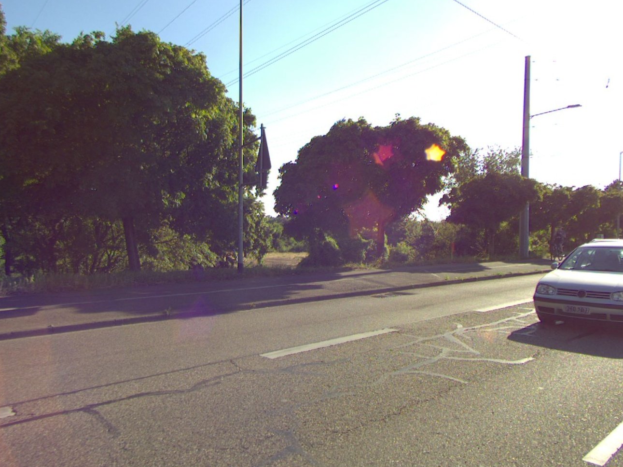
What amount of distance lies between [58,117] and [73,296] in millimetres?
3714

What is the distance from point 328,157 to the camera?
55.0 feet

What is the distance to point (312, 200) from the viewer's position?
17.6 meters

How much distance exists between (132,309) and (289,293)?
388 cm

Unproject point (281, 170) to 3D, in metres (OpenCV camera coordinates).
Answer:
(-1.16, -2.28, 17.84)

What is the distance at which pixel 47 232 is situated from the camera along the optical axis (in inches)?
670

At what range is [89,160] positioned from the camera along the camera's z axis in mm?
10844

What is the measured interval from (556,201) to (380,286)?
23597 millimetres

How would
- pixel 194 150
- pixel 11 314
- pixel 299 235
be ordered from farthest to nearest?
pixel 299 235 → pixel 194 150 → pixel 11 314

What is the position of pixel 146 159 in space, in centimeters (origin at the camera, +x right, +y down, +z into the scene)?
(-403, -174, 1136)

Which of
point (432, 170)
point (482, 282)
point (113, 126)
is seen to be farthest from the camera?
point (432, 170)

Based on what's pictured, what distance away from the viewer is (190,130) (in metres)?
11.8

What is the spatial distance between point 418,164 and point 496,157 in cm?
1846

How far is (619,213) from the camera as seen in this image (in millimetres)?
40385

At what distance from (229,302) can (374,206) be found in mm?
10369

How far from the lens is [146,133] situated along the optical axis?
514 inches

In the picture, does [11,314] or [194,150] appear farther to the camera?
[194,150]

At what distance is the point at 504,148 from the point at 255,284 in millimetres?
28853

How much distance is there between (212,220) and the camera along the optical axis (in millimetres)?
14758

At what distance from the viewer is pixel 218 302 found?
9453mm

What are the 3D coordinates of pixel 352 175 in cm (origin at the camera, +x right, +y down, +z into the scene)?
(146, -203, 1792)

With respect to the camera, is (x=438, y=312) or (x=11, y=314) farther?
(x=438, y=312)

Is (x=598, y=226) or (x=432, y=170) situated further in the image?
(x=598, y=226)
